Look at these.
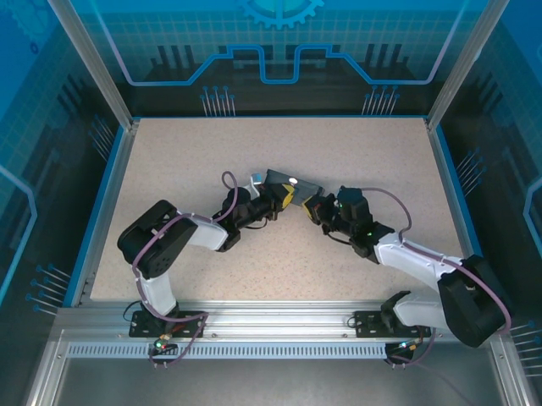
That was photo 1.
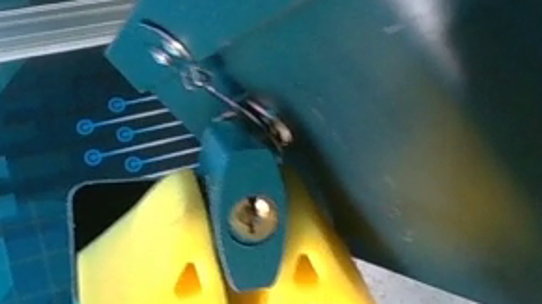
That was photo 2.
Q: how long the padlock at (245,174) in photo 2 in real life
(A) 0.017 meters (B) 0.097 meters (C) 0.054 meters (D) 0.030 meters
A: (D) 0.030 meters
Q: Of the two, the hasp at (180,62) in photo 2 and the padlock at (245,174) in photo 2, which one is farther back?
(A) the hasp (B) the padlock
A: (A) the hasp
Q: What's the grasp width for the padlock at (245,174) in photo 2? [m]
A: 0.013 meters.
